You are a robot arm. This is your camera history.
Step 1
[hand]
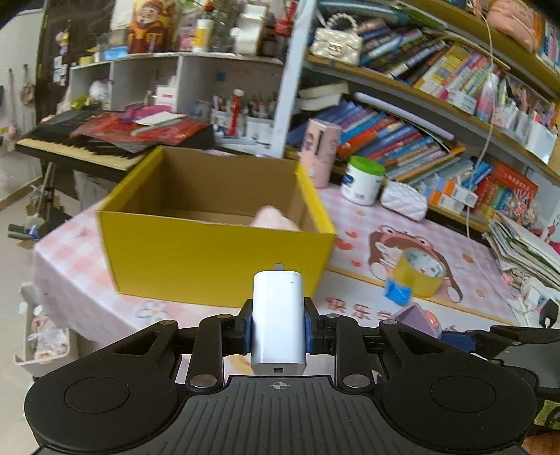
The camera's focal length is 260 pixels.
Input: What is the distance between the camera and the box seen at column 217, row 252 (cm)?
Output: 24.9 centimetres
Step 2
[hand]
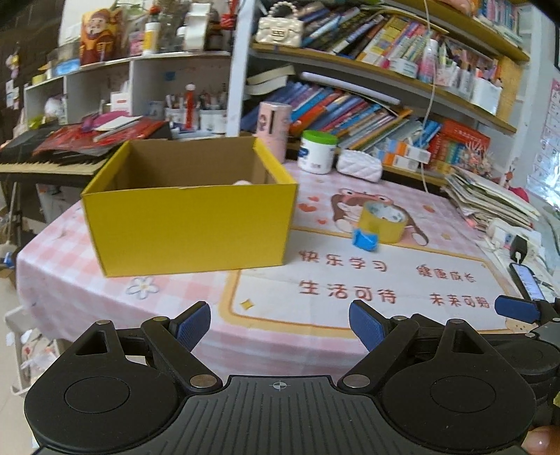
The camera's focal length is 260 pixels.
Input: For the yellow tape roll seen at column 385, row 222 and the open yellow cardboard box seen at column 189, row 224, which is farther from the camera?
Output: The yellow tape roll
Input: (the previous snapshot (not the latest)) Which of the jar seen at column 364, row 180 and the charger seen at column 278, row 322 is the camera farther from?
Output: The jar
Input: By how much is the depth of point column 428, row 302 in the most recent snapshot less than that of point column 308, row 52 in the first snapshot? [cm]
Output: 23.4 centimetres
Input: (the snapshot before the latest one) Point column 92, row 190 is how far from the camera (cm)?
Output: 108.3 centimetres
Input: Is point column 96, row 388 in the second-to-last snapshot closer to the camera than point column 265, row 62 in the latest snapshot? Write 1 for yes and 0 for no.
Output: 1
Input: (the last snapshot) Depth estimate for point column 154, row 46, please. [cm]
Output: 62.7 centimetres
